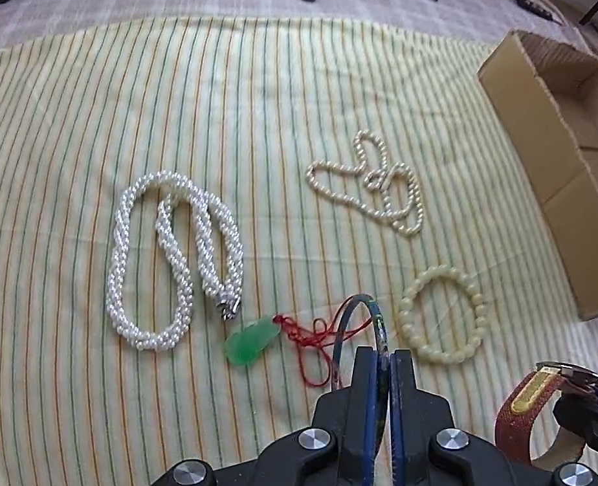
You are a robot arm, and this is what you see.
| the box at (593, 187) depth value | 8.4 inches. |
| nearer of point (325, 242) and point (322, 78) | Point (325, 242). |
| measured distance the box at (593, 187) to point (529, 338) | 4.5 inches. |
